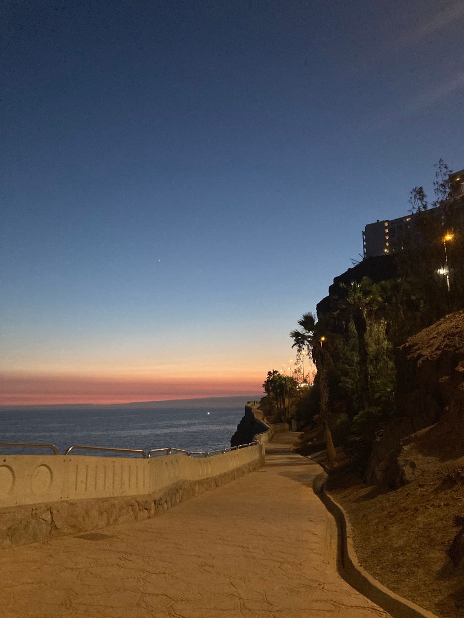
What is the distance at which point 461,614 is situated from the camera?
564 cm

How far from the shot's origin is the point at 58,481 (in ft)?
28.5

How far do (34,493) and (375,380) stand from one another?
23.7m

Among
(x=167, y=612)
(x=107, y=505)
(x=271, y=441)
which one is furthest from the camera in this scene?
(x=271, y=441)

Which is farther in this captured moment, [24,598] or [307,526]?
[307,526]

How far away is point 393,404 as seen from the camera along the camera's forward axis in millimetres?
20094

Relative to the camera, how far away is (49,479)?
335 inches

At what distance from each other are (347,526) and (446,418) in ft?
11.8

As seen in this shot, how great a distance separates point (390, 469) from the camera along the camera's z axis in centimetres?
1309

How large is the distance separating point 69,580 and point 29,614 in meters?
1.08

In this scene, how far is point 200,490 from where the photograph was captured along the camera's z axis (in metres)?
16.2

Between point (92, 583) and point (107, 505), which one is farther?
point (107, 505)

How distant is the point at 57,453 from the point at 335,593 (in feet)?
16.9

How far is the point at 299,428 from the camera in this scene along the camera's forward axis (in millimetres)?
61031

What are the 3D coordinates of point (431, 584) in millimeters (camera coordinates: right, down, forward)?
(2643, 3663, 6645)

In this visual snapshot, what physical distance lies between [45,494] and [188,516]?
14.5 feet

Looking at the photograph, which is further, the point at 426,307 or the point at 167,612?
the point at 426,307

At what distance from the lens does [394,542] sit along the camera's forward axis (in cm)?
874

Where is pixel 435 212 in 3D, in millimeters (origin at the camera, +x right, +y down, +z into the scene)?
(12086, -5723, 29719)

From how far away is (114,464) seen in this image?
1034 centimetres

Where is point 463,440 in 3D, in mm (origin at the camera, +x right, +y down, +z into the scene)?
(5259, 2977, 11359)

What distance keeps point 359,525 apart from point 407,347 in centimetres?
835

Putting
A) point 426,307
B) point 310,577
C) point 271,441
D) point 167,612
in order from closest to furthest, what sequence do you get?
point 167,612 < point 310,577 < point 426,307 < point 271,441
